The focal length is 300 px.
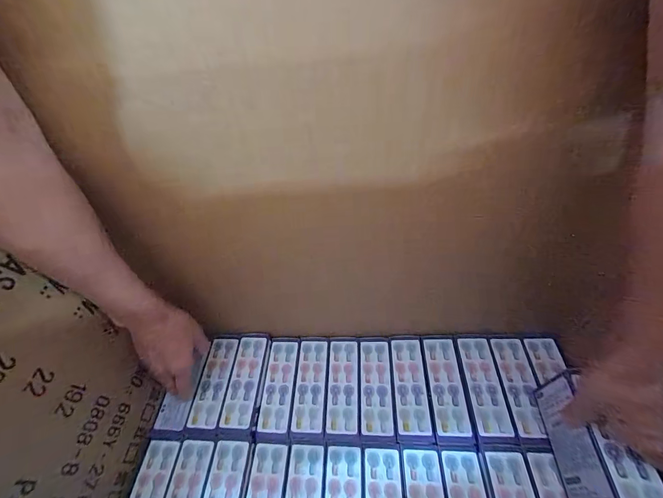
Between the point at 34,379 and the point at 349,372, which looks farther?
the point at 349,372

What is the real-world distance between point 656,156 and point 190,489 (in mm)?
522

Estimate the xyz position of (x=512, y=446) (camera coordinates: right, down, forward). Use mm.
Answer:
(213, 233, 358)

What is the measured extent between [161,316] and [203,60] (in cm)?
26.8

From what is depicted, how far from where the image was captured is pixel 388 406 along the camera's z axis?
15.84 inches

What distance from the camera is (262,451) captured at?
38.5 cm

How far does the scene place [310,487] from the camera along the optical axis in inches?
14.02

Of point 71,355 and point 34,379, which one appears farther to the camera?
point 71,355

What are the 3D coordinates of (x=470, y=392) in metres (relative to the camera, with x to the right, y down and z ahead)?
(0.183, 0.188, 0.398)

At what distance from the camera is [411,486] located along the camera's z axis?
1.147 feet

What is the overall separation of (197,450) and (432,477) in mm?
288

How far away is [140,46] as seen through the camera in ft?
0.582

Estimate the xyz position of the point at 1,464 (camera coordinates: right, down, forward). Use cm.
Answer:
(-26.6, 17.3, 24.4)

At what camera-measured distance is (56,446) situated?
0.934ft

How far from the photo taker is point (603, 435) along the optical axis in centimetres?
29.0

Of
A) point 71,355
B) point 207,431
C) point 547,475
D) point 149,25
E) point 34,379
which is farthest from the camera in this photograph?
point 207,431

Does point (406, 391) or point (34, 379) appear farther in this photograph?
point (406, 391)

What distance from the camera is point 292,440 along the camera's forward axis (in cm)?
39.0

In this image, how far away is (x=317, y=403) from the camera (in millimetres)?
415

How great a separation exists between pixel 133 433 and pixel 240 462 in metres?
0.139

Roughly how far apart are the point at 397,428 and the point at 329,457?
91 millimetres

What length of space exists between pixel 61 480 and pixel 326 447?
0.269m

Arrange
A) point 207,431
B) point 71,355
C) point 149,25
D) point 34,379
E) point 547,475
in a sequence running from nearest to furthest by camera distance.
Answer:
point 149,25 → point 34,379 → point 71,355 → point 547,475 → point 207,431
